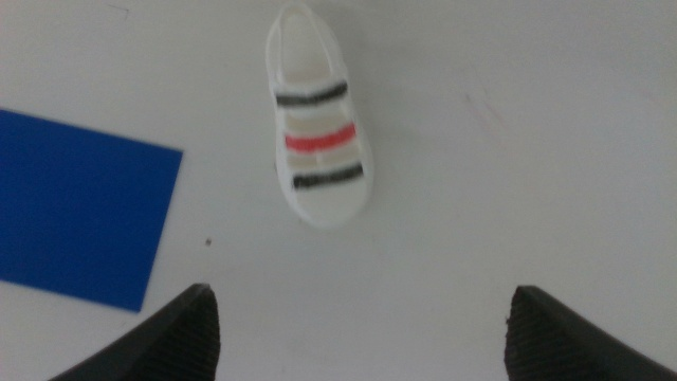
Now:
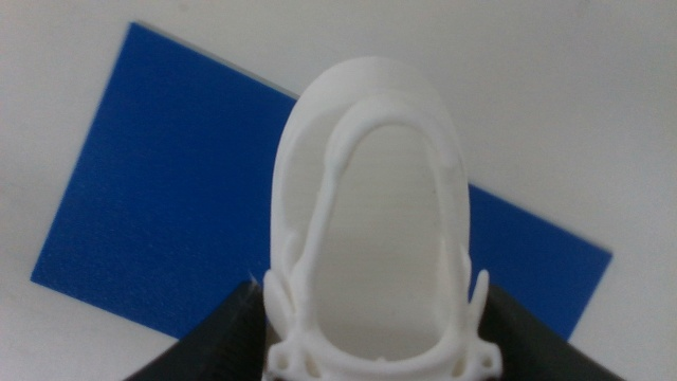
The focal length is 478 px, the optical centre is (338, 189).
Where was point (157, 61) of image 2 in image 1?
out of view
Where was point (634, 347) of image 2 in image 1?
[243, 212]
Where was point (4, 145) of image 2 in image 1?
out of view
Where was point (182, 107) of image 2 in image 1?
out of view
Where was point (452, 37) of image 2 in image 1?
[56, 40]
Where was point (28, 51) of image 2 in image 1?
out of view
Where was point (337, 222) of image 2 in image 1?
out of view
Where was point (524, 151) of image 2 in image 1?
[123, 97]
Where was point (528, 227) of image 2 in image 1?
[133, 142]
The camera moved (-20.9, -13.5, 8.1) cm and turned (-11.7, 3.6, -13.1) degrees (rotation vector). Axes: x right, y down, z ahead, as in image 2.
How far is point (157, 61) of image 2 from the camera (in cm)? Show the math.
In image 1: out of view, so can't triangulate
Estimated depth ≈ 16.1 cm
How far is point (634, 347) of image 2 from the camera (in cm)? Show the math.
In image 1: (243, 212)
Lens distortion: small
With the camera's turn undone = (243, 212) rotated by (11.7, -3.6, 13.1) degrees = (218, 88)
Shift in x = 218 - 634 = -416 px
Pixels from centre = 218 - 338 = -120 px
Depth = (focal length * move right - pixels from centre * move ahead) / shift = (478 * (-20.9) - (-120) * 8.1) / (-416) = (-9990.2 - (-972)) / (-416) = -9018.2 / (-416) = 21.7 cm
